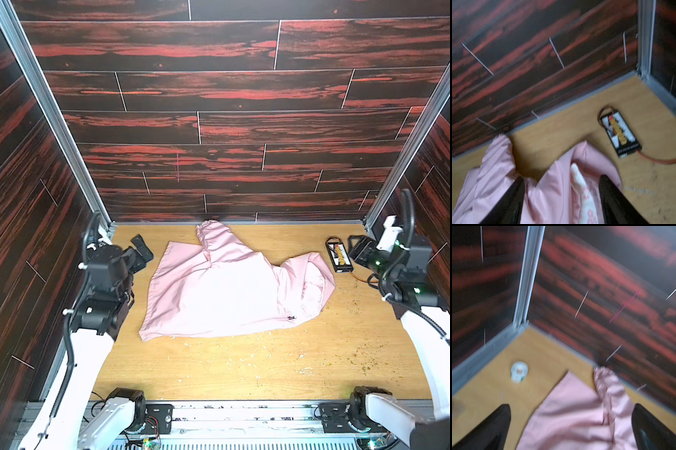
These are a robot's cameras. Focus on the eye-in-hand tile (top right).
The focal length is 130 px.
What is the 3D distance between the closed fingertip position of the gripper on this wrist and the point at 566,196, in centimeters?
26.2

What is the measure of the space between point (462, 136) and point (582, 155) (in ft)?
2.144

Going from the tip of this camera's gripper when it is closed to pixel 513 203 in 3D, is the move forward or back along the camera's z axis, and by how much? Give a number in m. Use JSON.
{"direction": "back", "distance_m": 0.024}

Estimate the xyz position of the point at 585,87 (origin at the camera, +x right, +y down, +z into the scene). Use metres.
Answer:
(0.093, -0.099, 0.555)

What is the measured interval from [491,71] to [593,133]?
0.407m

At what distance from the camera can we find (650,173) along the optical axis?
32.1cm

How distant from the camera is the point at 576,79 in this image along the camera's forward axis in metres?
0.513

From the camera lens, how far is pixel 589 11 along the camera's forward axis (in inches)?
14.16

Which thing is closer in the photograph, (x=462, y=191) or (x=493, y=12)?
(x=493, y=12)

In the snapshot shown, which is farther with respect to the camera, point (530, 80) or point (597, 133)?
point (530, 80)

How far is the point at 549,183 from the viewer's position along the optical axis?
1.143ft

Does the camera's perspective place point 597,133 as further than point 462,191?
No

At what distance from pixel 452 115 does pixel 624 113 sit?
2.286 feet

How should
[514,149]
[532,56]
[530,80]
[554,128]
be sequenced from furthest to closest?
[514,149] → [554,128] → [530,80] → [532,56]

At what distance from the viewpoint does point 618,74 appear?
1.766ft

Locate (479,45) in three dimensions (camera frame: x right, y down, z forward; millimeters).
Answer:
(-251, -185, 364)

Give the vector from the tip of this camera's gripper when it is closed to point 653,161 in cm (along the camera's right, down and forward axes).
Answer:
(23.3, 7.0, 23.7)

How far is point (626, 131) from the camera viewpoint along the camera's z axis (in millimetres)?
385

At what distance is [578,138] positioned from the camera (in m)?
0.459

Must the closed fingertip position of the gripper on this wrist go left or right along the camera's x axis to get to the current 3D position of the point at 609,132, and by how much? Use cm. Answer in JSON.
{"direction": "right", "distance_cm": 14.8}

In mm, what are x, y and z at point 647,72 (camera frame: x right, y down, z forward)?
(330, -149, 511)

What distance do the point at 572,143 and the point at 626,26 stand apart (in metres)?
0.406

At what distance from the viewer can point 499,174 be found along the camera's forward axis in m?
0.433

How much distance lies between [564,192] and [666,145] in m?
0.291

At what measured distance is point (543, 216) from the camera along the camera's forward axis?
299 millimetres

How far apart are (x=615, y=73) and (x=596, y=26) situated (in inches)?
8.17

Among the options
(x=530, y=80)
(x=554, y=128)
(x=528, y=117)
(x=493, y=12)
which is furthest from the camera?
(x=528, y=117)
